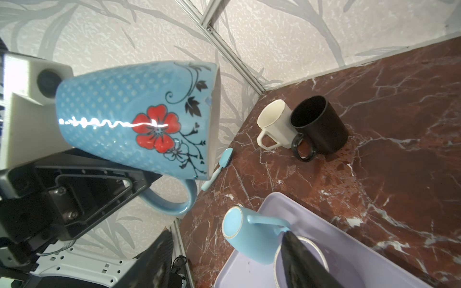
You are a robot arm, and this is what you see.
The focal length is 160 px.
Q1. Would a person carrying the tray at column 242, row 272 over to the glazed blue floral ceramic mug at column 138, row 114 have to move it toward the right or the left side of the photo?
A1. Left

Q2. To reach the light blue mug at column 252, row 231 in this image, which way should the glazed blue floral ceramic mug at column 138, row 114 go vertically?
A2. Down

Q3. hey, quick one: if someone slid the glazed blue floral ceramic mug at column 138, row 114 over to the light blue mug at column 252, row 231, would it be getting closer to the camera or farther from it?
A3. Farther

